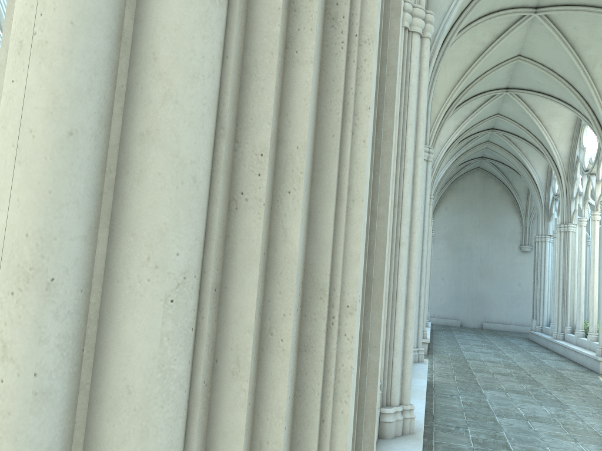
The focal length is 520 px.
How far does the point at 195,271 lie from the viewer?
67 centimetres

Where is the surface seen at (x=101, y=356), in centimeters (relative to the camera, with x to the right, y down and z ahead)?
(-24, 16, 62)

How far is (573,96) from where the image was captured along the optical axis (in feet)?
42.9

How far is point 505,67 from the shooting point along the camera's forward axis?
14.0 metres

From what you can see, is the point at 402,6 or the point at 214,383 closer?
the point at 214,383

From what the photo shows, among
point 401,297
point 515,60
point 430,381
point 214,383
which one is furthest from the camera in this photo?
point 515,60

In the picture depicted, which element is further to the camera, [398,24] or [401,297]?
[401,297]

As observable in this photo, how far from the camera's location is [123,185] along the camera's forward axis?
645 millimetres

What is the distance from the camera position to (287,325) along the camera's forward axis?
0.71 meters

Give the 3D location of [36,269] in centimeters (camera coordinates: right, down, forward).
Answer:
(-29, 5, 57)

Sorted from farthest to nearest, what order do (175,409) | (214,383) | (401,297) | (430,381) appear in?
(430,381)
(401,297)
(214,383)
(175,409)

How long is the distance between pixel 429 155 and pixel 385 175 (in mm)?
8271

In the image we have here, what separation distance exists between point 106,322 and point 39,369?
9 centimetres

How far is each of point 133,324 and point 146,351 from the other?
0.04 metres

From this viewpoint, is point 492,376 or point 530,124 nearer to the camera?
point 492,376

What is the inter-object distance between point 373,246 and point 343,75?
0.48 metres

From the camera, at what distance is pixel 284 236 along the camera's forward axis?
2.38 feet

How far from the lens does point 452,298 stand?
25.2 m

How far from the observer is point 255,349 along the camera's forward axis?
0.70m

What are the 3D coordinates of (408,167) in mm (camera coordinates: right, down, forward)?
(932, -501, 4506)

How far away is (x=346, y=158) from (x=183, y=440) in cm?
45

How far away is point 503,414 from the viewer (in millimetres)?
6954

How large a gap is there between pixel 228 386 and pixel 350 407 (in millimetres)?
188
